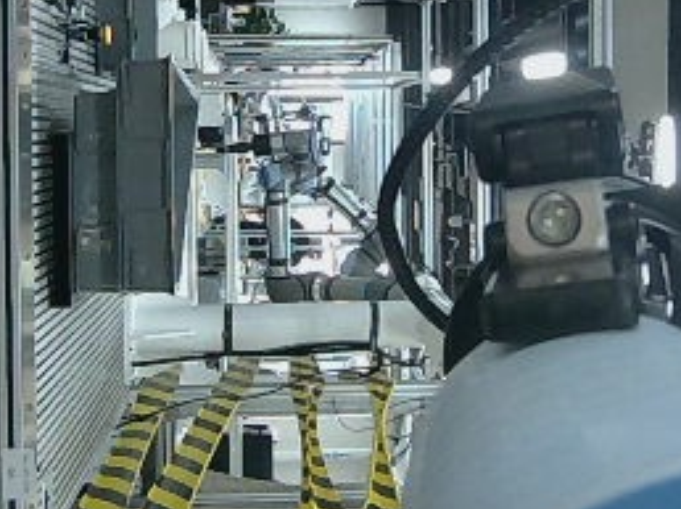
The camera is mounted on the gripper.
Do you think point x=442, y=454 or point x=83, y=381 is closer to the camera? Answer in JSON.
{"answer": "point x=442, y=454"}
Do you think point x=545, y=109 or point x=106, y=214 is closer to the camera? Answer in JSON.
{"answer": "point x=545, y=109"}
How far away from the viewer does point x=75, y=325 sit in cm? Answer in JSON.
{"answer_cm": 229}
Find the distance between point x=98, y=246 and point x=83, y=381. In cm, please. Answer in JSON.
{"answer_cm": 34}
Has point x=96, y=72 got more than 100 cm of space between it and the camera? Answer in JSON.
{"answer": true}
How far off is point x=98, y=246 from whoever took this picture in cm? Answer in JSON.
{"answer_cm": 218}
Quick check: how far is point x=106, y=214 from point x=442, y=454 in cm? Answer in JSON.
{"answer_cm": 203}
